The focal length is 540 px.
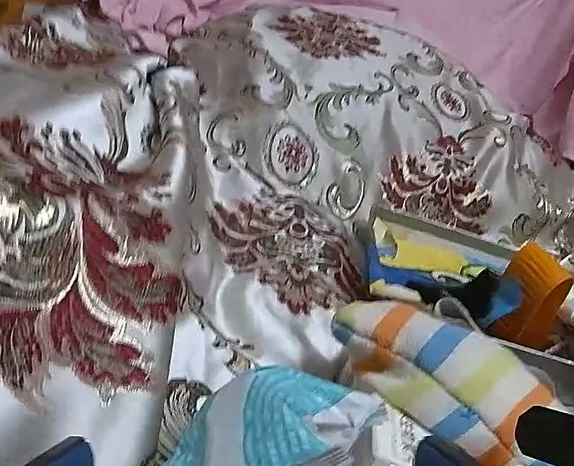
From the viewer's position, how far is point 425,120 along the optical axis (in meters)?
0.696

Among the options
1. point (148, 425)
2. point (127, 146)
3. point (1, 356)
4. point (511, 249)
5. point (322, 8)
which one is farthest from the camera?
point (322, 8)

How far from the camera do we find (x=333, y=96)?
650mm

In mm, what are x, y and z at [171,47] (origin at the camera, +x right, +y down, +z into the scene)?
(-151, -254, 692)

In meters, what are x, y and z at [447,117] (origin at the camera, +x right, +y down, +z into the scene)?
(0.219, -0.162, 0.712)

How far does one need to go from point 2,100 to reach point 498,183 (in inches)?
23.82

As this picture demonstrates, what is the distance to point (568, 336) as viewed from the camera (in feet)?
1.209

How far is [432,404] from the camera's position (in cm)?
20.6

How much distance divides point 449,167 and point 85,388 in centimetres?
58.9

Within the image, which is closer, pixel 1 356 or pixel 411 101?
pixel 1 356

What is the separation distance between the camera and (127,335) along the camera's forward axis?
0.192m

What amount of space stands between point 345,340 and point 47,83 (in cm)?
22.7

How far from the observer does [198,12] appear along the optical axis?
3.068 feet

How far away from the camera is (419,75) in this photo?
0.753 meters

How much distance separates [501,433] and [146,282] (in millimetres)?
156

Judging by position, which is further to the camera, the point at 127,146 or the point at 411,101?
the point at 411,101

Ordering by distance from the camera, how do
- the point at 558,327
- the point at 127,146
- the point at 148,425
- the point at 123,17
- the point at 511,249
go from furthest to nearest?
1. the point at 123,17
2. the point at 511,249
3. the point at 558,327
4. the point at 127,146
5. the point at 148,425

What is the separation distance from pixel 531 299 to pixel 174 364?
0.239 metres

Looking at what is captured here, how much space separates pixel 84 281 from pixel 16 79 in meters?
0.165

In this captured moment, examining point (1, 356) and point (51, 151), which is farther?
point (51, 151)

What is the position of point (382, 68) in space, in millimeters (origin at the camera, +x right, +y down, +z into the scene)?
(133, -231, 726)

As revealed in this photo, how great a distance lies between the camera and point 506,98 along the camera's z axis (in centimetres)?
106.0

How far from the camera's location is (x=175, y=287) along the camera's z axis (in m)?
0.218
